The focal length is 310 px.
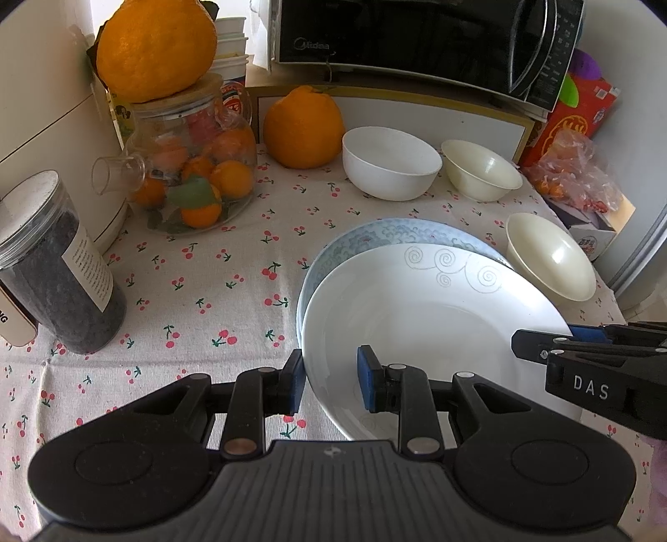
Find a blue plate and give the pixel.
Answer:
(375, 234)

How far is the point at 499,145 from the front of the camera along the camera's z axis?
460 mm

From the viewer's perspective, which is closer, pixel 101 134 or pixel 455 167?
pixel 101 134

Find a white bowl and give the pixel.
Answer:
[392,163]

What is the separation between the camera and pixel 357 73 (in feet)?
1.268

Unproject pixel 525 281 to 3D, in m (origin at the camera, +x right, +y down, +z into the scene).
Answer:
(0.137, -0.002, 0.189)

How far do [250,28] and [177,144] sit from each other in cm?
22.8

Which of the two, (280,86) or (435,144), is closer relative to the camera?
(280,86)

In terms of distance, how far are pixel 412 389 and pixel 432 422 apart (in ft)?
0.062

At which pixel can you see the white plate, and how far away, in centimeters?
(425,317), 20.0 centimeters

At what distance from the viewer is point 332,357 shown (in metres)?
0.159

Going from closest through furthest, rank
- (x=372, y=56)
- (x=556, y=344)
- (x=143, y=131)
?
1. (x=556, y=344)
2. (x=143, y=131)
3. (x=372, y=56)

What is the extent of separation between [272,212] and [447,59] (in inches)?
11.87

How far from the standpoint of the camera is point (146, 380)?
174 millimetres

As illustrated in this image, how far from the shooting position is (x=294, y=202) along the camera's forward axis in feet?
0.972

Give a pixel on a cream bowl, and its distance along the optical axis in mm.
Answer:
(482, 169), 369 mm

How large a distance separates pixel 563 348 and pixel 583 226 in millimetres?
613

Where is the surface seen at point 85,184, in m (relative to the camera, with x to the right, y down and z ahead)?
(-0.188, -0.076, 0.172)

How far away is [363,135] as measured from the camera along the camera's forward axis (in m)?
0.327

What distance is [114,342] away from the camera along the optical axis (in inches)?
7.35

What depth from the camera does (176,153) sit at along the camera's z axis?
0.215m
